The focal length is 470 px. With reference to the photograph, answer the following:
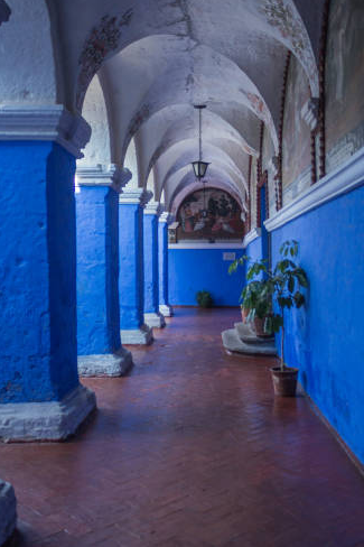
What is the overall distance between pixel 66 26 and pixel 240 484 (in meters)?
4.13

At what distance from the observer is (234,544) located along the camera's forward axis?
2521mm

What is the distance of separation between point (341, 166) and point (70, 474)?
10.1 feet

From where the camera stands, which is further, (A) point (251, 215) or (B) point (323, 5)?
(A) point (251, 215)

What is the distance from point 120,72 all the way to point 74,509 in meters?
5.99

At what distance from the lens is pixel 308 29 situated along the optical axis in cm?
462

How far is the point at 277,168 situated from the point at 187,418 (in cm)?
442

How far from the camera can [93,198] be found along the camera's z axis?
673 cm

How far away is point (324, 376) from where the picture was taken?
4.57 meters

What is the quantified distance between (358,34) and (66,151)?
2.78 metres

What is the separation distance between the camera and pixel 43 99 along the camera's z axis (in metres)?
4.24

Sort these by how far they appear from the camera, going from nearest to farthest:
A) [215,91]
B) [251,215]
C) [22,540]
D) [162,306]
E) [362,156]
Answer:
[22,540] → [362,156] → [215,91] → [251,215] → [162,306]

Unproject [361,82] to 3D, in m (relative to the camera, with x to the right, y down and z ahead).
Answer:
(1.33, -1.42, 3.47)

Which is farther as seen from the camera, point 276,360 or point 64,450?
point 276,360

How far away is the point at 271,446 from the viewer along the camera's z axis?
12.9 feet

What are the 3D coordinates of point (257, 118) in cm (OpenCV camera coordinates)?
(154, -318, 966)

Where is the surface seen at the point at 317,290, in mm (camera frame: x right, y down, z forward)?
(1401, 180, 4833)

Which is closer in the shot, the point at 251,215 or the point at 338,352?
the point at 338,352

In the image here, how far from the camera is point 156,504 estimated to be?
2.99 meters

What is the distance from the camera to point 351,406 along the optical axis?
3666 mm

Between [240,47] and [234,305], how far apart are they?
1421 cm

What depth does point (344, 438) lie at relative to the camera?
12.6 feet

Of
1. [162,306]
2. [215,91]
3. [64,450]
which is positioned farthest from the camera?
[162,306]
